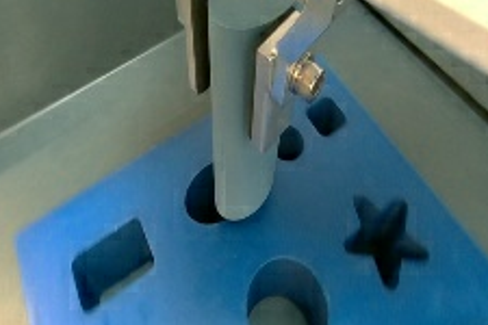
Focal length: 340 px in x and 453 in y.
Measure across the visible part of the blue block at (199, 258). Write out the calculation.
Physical size ~ 26.1 cm
Opposite edges: (20, 258), (484, 258)
Apparent size = 484 - 20 = 464 px
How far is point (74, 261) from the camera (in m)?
0.195
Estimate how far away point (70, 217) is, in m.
0.205
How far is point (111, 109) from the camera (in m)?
0.308
